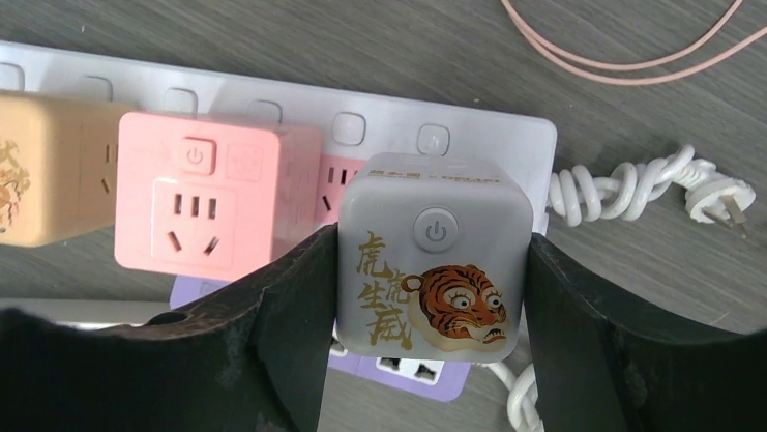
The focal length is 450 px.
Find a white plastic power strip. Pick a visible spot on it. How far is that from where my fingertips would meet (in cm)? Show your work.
Where the fingertips would meet: at (432, 238), depth ≈ 14.9 cm
White plastic power strip: at (370, 124), depth ≈ 22.0 cm
Ahead = object depth - fingertip depth = 22.0 - 14.9 = 7.1 cm
Right of the fingertips ≈ -3.2 cm
Down from the fingertips ≈ -4.8 cm
Distance = sqrt(ahead^2 + right^2 + down^2) = sqrt(7.1^2 + (-3.2)^2 + (-4.8)^2) = 9.1 cm
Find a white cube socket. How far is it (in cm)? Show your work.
Location: (437, 212)
Edges: (340, 252), (525, 262)
Apparent size = sqrt((525 - 340)^2 + (262 - 252)^2) = 185 px
True size ≈ 5.3 cm
Distance = focal length * true size / apparent size = 450 * 5.3 / 185 = 12.9 cm
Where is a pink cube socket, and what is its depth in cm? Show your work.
Location: (217, 173)
Edges: (206, 277), (222, 118)
Apparent size = sqrt((222 - 206)^2 + (277 - 118)^2) = 160 px
True size ≈ 6.0 cm
Distance = focal length * true size / apparent size = 450 * 6.0 / 160 = 16.9 cm
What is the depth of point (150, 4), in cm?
24.1
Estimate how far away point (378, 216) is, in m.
0.13
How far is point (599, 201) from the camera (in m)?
0.23
